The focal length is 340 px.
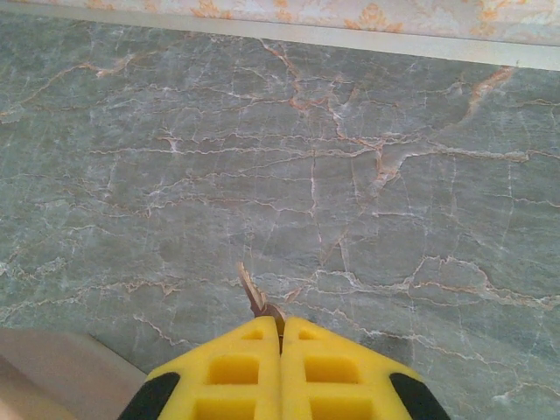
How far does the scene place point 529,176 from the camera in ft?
0.542

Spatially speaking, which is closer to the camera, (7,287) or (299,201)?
(299,201)

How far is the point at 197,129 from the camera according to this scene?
229mm

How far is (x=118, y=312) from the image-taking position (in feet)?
0.620

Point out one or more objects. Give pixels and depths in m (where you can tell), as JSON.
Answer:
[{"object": "key", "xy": [255, 293]}, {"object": "tin", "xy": [52, 376], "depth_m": 0.178}]

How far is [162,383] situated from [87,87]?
0.287m

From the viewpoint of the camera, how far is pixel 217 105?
233 millimetres

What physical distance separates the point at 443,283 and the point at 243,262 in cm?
9.8

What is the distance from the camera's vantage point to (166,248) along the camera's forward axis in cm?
19.8

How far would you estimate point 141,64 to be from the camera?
27.1 cm

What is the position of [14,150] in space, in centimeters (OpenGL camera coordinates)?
(-21.2, 4.4, -26.7)

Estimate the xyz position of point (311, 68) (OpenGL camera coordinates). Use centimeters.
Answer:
(1.9, 9.2, -22.6)

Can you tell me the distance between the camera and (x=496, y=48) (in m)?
0.202

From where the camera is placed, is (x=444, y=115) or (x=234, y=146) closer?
(x=444, y=115)

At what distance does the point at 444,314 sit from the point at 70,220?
22.8 centimetres

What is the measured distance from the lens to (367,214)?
177 mm

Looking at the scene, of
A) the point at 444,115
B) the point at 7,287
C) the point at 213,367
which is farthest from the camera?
the point at 7,287

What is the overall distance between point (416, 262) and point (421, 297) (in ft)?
0.054
